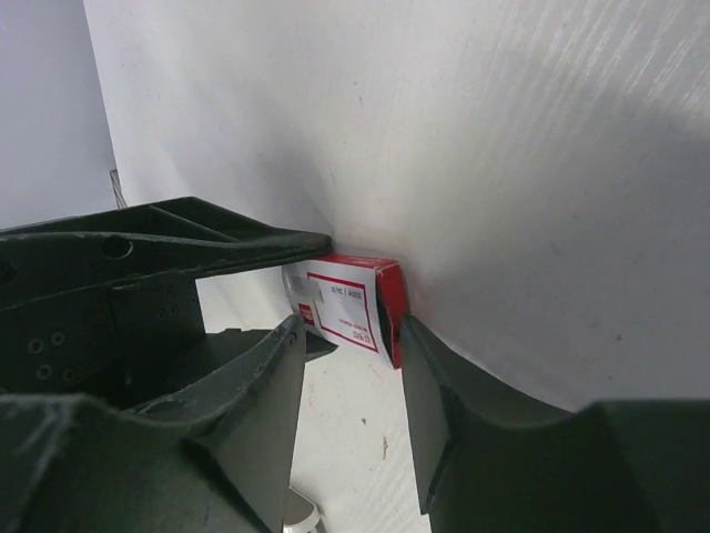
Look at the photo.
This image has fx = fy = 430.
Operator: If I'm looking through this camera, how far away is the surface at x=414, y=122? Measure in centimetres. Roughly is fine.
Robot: 13 cm
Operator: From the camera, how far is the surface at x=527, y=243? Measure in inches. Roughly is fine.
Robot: 4 in
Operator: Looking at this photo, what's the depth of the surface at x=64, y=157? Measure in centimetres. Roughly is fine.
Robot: 68 cm
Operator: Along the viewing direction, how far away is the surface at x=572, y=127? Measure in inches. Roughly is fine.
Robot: 4 in
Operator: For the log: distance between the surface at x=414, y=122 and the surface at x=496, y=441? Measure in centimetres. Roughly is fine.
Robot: 10 cm
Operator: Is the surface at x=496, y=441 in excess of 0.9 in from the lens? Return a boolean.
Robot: True
